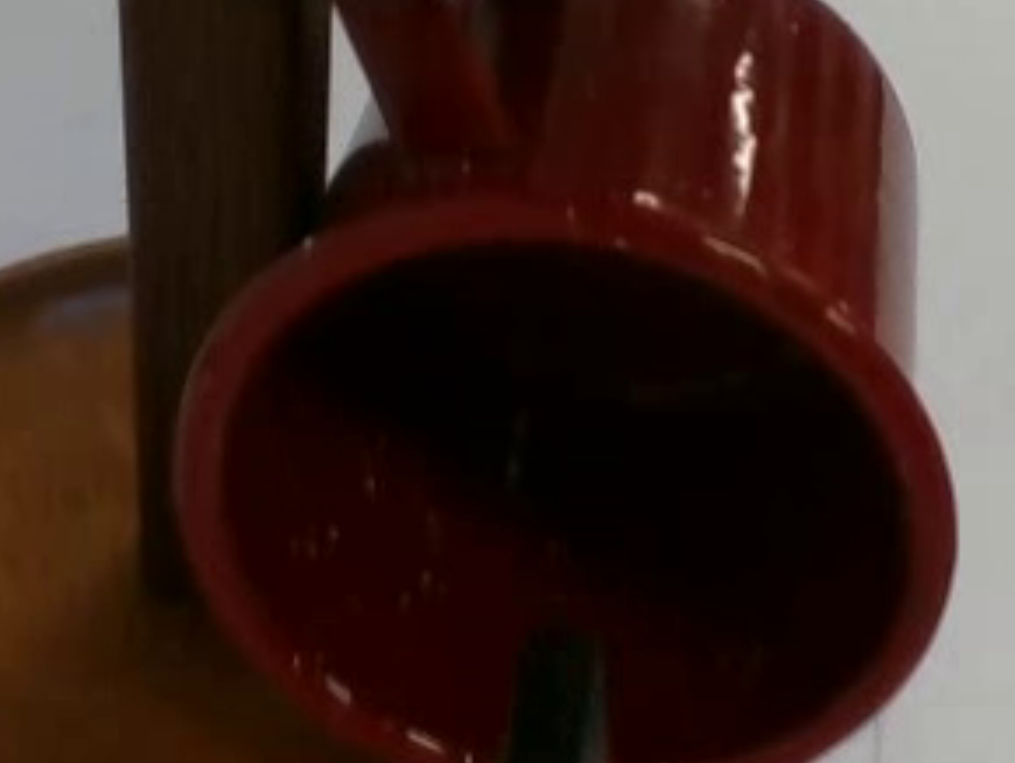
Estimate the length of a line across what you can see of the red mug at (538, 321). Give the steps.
Physical span ≈ 7.8 cm
Endpoints: (291, 252), (932, 432)
Apparent span = √((932 − 291)² + (432 − 252)²) = 666 px
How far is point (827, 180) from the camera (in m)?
0.27
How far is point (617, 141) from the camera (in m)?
0.25
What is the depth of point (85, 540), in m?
0.35
